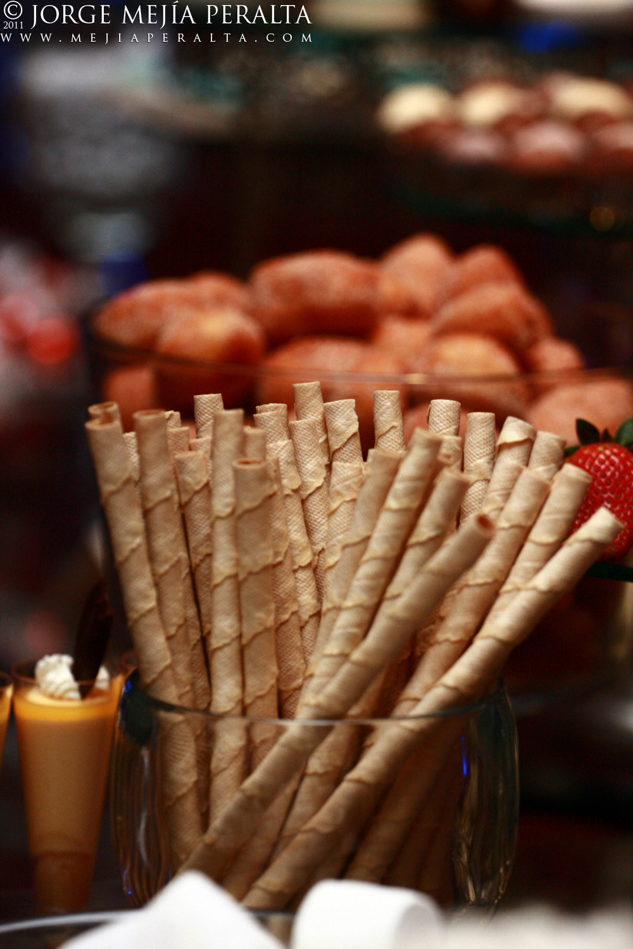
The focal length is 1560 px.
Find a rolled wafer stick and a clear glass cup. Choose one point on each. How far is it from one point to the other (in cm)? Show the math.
Rolled wafer stick: at (146, 627), depth ≈ 42.4 cm
Clear glass cup: at (420, 779), depth ≈ 41.6 cm
Offset across the image ≈ 8.4 cm
Depth offset = 42.4 − 41.6 = 0.8 cm
Total distance = √(offset across the image² + depth offset²) = √(8.4² + 0.8²) = 8.4 cm
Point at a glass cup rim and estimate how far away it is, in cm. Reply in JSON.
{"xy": [323, 723], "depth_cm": 39.8}
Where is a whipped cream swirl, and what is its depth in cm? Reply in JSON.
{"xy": [62, 677], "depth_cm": 51.9}
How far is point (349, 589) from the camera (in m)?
0.422
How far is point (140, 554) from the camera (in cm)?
42.7
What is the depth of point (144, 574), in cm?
42.7
